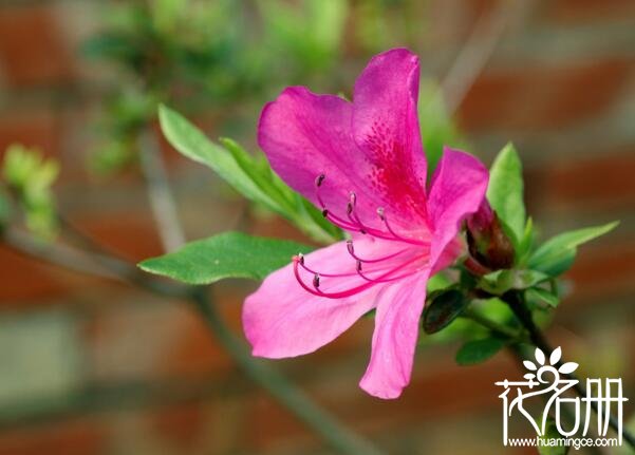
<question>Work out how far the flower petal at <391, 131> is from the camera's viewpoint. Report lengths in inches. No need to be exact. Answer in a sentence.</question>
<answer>The flower petal at <391, 131> sits about 11 in away.</answer>
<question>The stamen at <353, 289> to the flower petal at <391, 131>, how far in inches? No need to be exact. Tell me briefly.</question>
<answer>Roughly 1 in in a straight line.</answer>
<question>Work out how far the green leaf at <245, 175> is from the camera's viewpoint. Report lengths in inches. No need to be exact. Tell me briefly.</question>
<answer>Close to 12 in.</answer>
